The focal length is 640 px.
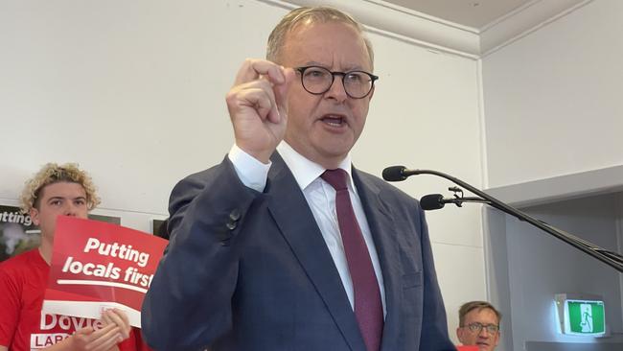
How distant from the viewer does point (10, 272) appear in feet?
7.87

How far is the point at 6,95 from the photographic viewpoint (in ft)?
9.39

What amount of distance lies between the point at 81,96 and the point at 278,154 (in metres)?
2.12

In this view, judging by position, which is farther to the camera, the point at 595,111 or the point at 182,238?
the point at 595,111

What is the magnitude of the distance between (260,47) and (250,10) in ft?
0.74

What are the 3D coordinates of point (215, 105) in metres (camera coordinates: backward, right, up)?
(-3.42, -0.51, 0.37)

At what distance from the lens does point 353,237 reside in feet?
3.79

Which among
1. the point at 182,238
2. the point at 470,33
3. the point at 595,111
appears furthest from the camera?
the point at 470,33

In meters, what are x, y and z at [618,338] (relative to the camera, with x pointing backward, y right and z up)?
(-4.92, 2.36, -1.25)

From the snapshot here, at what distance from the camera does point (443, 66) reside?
4406 millimetres

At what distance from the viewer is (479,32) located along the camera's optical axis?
4512mm

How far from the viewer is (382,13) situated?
4.11 m

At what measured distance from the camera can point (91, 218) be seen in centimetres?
296

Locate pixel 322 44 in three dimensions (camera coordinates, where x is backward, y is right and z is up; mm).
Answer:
(-1201, 21, 245)

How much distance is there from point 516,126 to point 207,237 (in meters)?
3.67

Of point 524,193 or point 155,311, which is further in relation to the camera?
point 524,193

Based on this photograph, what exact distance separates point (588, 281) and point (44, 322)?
13.0 feet

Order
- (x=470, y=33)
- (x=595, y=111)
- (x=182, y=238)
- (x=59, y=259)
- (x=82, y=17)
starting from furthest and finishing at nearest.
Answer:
(x=470, y=33)
(x=595, y=111)
(x=82, y=17)
(x=59, y=259)
(x=182, y=238)

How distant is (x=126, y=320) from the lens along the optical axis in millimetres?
2227

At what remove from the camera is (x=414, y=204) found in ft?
4.63

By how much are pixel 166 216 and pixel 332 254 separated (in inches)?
85.5

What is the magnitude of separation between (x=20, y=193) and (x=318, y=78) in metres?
2.07

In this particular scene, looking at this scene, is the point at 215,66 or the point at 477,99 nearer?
the point at 215,66
